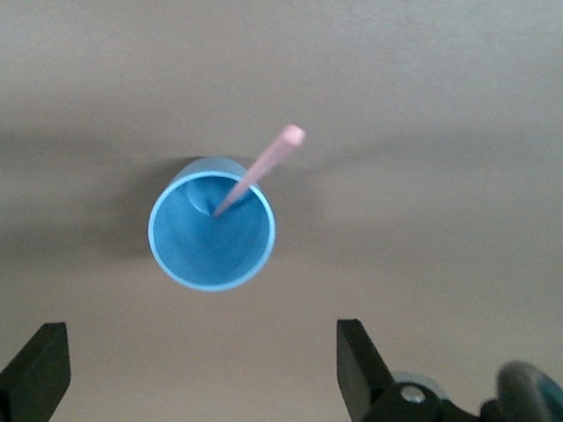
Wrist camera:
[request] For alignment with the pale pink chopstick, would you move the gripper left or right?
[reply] right
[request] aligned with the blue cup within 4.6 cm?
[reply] Yes
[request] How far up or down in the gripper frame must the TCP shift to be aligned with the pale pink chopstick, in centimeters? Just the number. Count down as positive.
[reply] -3.7
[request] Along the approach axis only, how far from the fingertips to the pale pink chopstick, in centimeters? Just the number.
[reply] 14.1
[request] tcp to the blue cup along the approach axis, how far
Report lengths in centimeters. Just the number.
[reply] 17.0
